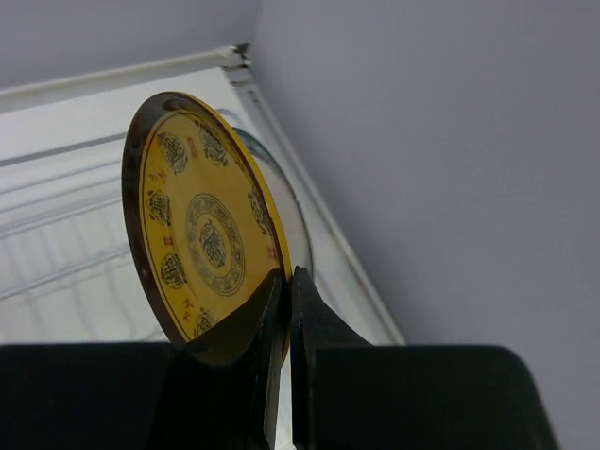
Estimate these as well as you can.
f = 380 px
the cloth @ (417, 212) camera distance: Cloth not visible.
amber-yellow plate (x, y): (201, 244)
